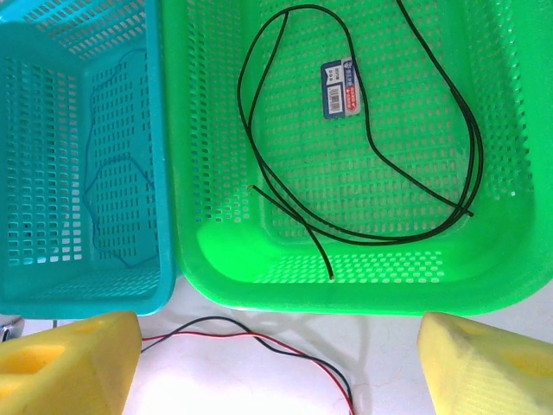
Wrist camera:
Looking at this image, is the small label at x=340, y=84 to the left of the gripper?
No
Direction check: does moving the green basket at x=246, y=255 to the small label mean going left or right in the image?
right
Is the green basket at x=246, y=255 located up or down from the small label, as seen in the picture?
down
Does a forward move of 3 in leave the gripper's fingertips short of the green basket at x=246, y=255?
Yes
